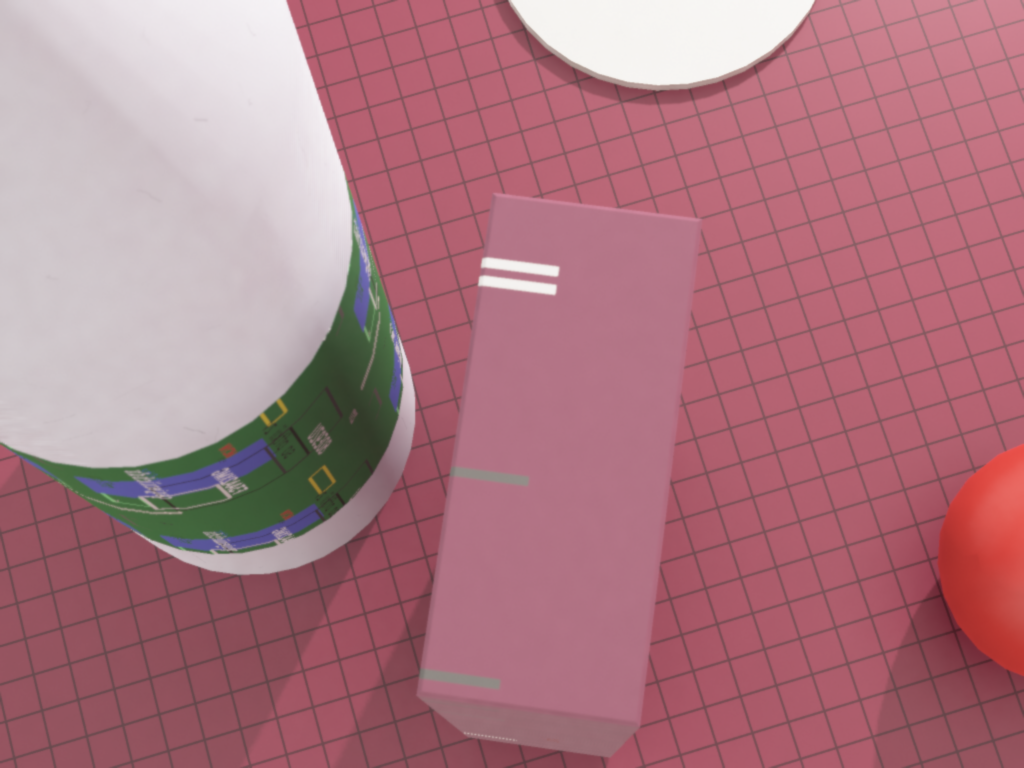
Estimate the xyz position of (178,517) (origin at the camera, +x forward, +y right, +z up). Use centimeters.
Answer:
(38.9, -7.1, -2.9)

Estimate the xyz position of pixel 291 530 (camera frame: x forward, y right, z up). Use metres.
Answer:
(0.434, -0.053, -0.035)

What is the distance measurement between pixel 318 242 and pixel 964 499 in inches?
8.18

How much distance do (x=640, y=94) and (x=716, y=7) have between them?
0.03 meters

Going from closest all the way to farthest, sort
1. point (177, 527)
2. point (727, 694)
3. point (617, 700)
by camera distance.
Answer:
point (617, 700) < point (177, 527) < point (727, 694)

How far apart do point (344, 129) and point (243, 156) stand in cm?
25.8

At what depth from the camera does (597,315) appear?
0.31 m

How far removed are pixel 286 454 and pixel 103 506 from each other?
50 millimetres

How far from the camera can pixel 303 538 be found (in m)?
0.45

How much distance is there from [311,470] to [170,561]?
106 millimetres

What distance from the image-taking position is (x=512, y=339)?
1.026 ft

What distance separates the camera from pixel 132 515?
0.39m

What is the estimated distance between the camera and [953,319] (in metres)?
0.49

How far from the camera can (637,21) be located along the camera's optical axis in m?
0.51

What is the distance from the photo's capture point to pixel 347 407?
1.259 ft

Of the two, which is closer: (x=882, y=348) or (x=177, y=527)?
(x=177, y=527)

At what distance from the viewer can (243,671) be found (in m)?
0.48

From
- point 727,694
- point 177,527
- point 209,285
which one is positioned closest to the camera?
point 209,285

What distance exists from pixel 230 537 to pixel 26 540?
0.306ft

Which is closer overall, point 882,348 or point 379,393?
point 379,393

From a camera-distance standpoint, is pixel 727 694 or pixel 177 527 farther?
pixel 727 694

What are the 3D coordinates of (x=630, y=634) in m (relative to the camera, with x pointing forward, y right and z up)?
(0.301, 0.020, -0.041)

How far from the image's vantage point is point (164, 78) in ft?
0.79
